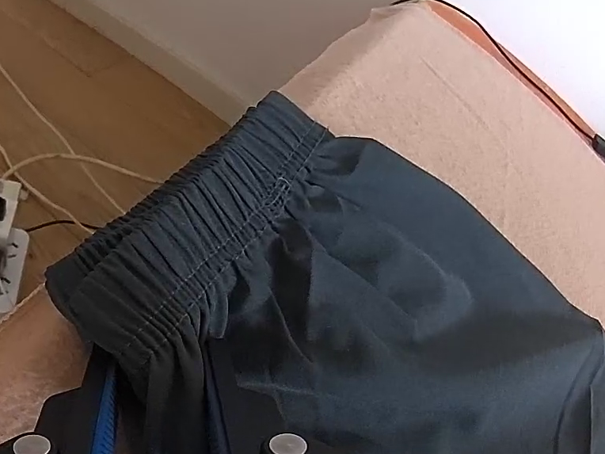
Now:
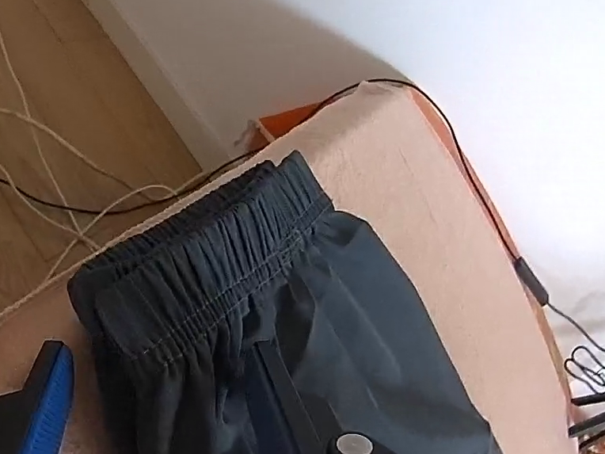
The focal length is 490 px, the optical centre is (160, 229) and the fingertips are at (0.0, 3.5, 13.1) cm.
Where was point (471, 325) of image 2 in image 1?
[553, 221]
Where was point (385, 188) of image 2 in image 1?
[413, 103]
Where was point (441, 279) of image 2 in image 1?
[504, 181]
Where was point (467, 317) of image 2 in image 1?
[546, 214]
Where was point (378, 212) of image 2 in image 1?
[409, 129]
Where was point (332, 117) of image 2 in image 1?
[338, 51]
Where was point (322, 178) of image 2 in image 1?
[326, 111]
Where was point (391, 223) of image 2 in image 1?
[428, 136]
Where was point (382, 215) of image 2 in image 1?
[414, 130]
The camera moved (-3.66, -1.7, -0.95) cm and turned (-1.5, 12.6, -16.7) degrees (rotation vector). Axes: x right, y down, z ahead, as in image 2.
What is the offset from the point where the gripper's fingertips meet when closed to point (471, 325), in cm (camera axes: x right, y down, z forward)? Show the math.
Same point in image 1: (553, 221)
Lens distortion: too large to triangulate
Estimated depth ≈ 28.3 cm
Right of the camera ≈ 21.4 cm
Down from the camera ≈ 6.6 cm
From the fingertips = (right, down, depth) − fingertips = (21.4, 6.6, 28.3) − (0.0, 3.5, 13.1) = (21.4, 3.1, 15.2) cm
Between the fingers? no
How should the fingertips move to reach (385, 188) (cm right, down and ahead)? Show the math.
Same point in image 1: (413, 103)
Lens distortion: too large to triangulate
Estimated depth ≈ 28.3 cm
Right of the camera ≈ 14.1 cm
Down from the camera ≈ -2.6 cm
From the fingertips = (right, down, depth) − fingertips = (14.1, -2.6, 28.3) − (0.0, 3.5, 13.1) = (14.1, -6.1, 15.2) cm
Between the fingers? no
